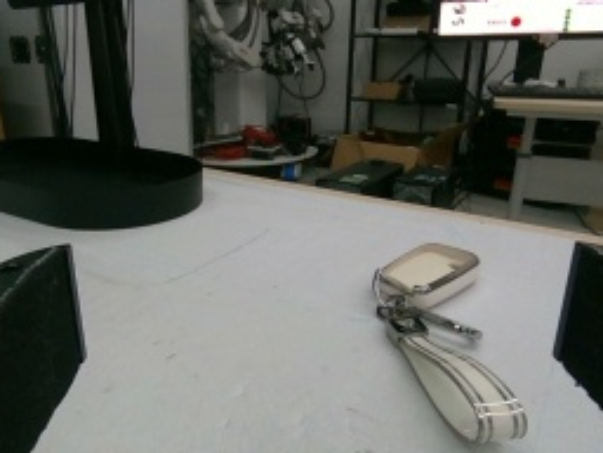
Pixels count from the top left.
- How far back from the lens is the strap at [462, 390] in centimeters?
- 19 centimeters
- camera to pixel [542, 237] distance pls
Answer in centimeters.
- 39 centimeters
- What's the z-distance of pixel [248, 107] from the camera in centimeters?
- 308 centimeters
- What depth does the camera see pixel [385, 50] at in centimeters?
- 322 centimeters
